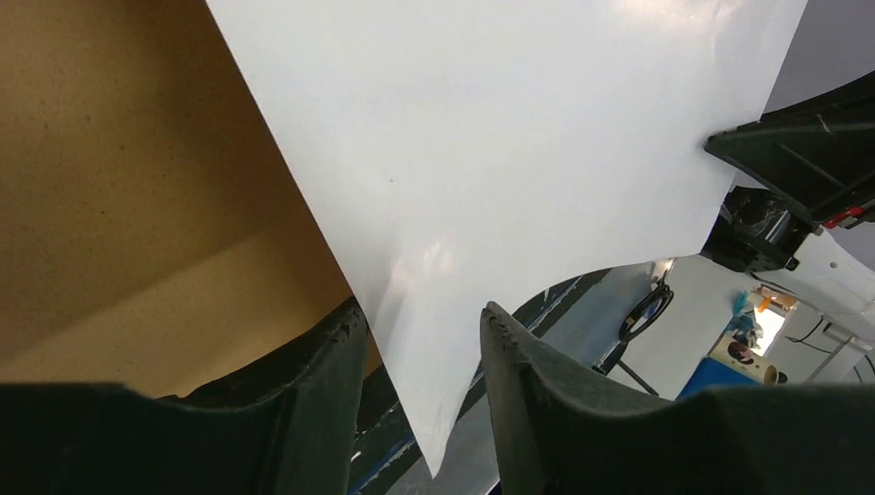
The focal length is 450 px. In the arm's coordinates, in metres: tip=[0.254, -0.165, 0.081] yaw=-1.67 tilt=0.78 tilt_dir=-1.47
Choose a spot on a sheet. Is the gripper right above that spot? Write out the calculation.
Sheet: at (490, 124)
Going straight down, the gripper lands at: (357, 254)
Offset right in the image ≈ 0.073 m
Offset up in the image ≈ 0.028 m
Image right, in the arm's axes = (cos(yaw), sin(yaw)) = (cos(-1.67), sin(-1.67)) = (-0.099, -0.995)
Image up, in the arm's axes = (-sin(yaw), cos(yaw)) = (0.995, -0.099)
Move = offset right × image right + offset up × image up = 0.073 × (-0.099, -0.995) + 0.028 × (0.995, -0.099) = (0.021, -0.075) m
Target = tip + move = (0.254, -0.165) + (0.021, -0.075) = (0.275, -0.240) m
Length of the move = √(0.021² + (-0.075)²) = 0.078 m
Lined up (within 0.02 m)? 0.078 ≥ 0.02, so no
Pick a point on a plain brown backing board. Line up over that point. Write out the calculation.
Plain brown backing board: at (171, 272)
Going straight down, the gripper lands at: (357, 254)
Offset right in the image ≈ -0.056 m
Offset up in the image ≈ 0.008 m (as if seen from straight overhead; perspective puts the point's pixel below the landing spot)
Image right, in the arm's axes = (cos(yaw), sin(yaw)) = (cos(-1.67), sin(-1.67)) = (-0.099, -0.995)
Image up, in the arm's axes = (-sin(yaw), cos(yaw)) = (0.995, -0.099)
Move = offset right × image right + offset up × image up = -0.056 × (-0.099, -0.995) + 0.008 × (0.995, -0.099) = (0.014, 0.055) m
Target = tip + move = (0.254, -0.165) + (0.014, 0.055) = (0.268, -0.110) m
Length of the move = √(0.014² + 0.055²) = 0.057 m
Lined up to begin with (within 0.02 m)? 0.057 ≥ 0.02, so no
